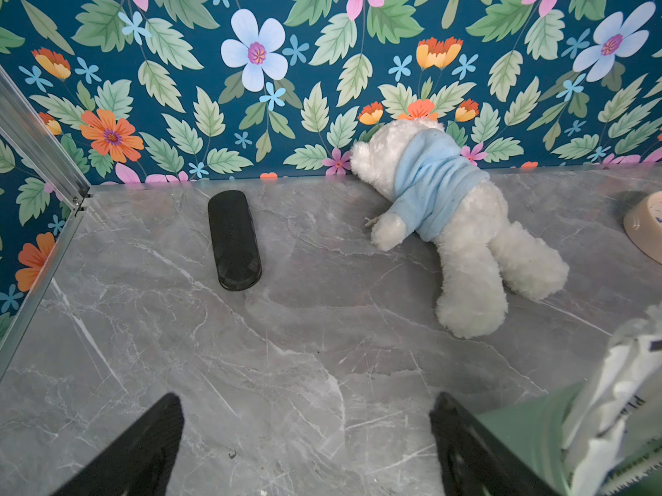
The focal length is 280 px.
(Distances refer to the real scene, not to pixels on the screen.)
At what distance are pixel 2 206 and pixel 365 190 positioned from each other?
1.791 feet

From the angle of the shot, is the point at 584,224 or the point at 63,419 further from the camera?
the point at 584,224

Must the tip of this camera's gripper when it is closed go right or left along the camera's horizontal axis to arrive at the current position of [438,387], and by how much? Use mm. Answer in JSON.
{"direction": "right", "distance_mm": 127}

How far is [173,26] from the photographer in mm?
329

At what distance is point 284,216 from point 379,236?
16.0cm

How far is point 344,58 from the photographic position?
14.90 inches

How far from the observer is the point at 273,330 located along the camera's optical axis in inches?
13.51

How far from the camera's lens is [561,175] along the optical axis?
54.4 cm

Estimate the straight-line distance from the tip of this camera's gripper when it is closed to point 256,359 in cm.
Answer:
25.3

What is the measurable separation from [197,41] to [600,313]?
618 mm

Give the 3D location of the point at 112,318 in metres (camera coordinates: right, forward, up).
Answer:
(-0.282, 0.337, -0.085)

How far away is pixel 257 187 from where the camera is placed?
0.47 metres

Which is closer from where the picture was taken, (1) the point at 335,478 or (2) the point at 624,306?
(1) the point at 335,478

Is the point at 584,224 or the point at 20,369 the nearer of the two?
the point at 20,369

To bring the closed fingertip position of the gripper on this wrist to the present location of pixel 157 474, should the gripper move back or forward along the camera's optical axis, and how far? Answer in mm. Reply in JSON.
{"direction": "back", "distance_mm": 18}

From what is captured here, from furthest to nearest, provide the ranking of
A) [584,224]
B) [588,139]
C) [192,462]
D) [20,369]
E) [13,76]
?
[588,139] > [584,224] > [13,76] > [20,369] > [192,462]

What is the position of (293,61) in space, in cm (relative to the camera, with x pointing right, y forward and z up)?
(-5.2, 37.4, 23.7)

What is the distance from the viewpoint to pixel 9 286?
0.37 metres

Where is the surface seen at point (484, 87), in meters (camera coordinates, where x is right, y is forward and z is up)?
(0.227, 0.433, 0.225)

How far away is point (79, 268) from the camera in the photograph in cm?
37.3

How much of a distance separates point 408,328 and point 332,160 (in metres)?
0.29

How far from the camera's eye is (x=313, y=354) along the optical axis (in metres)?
0.33

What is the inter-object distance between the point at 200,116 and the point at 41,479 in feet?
1.44

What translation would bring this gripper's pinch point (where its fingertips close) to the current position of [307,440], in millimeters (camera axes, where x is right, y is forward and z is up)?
(-19, 188, -134)

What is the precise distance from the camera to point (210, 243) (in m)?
0.41

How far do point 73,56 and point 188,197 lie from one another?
0.21 meters

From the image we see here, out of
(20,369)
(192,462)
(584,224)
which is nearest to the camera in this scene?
(192,462)
